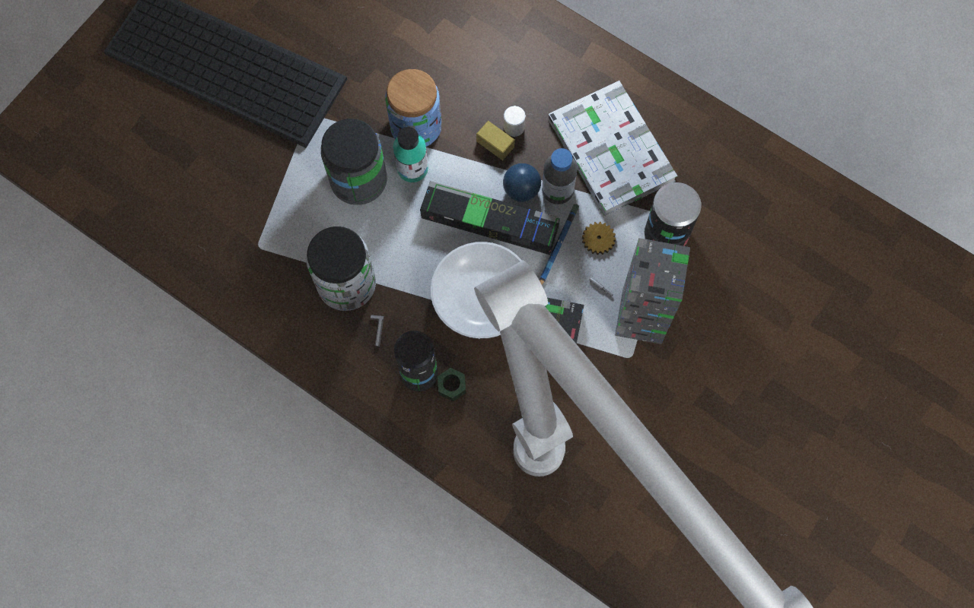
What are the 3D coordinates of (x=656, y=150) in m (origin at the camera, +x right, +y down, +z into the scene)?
(0.253, -0.229, 1.846)

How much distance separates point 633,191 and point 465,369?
14.37 inches

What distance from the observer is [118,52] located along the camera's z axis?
191.0 cm

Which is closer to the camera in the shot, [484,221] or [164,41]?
[484,221]

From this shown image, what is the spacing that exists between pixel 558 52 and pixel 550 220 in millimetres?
298

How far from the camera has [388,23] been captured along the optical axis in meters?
1.94

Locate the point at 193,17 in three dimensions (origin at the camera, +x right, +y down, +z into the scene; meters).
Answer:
(-0.457, -0.448, 1.925)

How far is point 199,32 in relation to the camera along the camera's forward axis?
6.288ft

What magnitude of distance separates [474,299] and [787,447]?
1.605 ft

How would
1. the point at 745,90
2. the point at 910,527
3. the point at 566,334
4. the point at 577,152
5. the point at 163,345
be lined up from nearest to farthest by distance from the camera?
the point at 566,334
the point at 910,527
the point at 577,152
the point at 163,345
the point at 745,90

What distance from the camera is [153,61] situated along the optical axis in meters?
1.90

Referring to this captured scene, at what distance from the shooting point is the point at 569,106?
1869mm

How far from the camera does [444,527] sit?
7.910ft

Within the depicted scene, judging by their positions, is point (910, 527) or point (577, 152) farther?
point (577, 152)

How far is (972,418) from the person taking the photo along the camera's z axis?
1740mm

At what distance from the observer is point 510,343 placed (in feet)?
4.46

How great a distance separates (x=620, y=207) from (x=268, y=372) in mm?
970
